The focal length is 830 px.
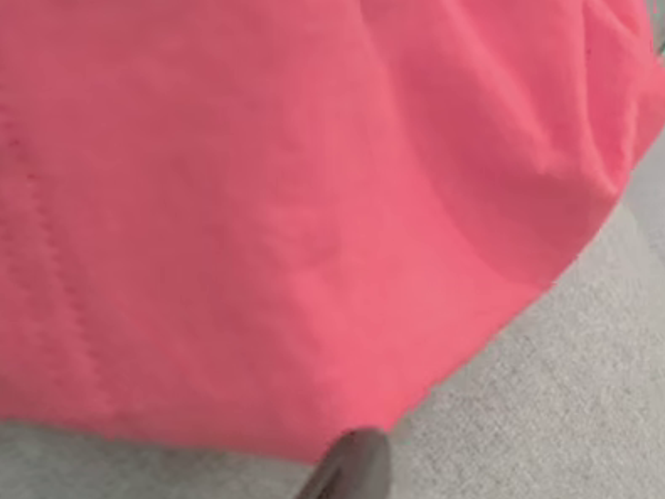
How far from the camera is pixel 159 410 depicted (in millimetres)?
120

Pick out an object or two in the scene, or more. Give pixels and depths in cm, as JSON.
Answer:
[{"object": "red cloth", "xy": [228, 167], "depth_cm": 11.7}]

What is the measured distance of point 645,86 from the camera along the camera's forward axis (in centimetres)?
18.4

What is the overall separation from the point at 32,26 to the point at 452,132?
74 mm

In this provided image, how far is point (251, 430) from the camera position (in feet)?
0.394

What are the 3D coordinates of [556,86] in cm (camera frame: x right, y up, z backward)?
(4.5, 3.3, -16.7)

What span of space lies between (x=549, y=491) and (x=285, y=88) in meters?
0.138

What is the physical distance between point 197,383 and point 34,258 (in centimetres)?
2.5

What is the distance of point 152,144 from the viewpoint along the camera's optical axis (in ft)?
0.381

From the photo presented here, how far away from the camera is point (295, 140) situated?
119 mm

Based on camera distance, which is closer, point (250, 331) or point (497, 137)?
point (250, 331)

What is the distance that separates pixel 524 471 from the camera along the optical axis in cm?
20.5

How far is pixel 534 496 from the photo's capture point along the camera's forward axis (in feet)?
0.667

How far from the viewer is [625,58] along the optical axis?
0.598 ft

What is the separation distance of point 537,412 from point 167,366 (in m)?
0.133

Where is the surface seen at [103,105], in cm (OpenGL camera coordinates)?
(-2.7, 1.7, -11.5)

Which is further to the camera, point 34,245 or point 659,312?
point 659,312

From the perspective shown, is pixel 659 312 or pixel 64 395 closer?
pixel 64 395
